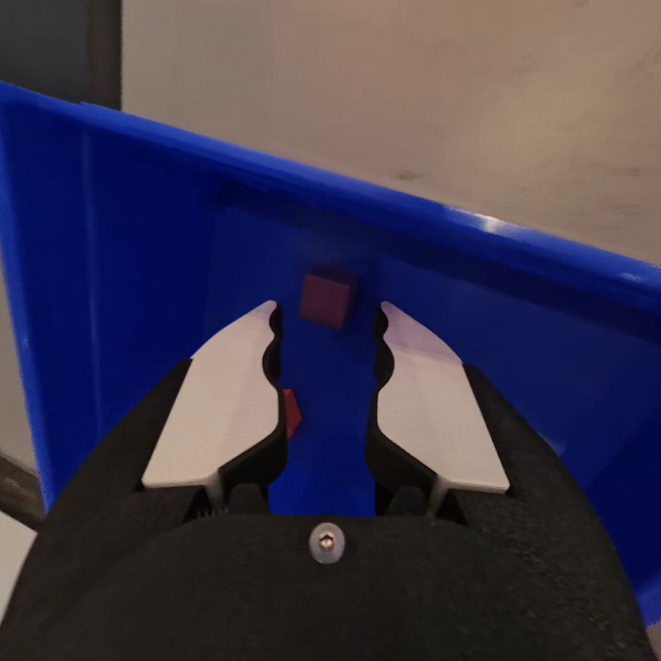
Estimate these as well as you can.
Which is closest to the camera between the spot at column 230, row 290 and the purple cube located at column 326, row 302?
purple cube located at column 326, row 302

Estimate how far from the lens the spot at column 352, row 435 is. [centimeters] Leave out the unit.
22.0

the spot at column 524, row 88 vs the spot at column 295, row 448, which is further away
spot at column 295, row 448

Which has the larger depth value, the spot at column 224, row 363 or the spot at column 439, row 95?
spot at column 439, row 95

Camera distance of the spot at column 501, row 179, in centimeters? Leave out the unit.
14.4

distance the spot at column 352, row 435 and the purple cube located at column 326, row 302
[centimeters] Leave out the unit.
10.8

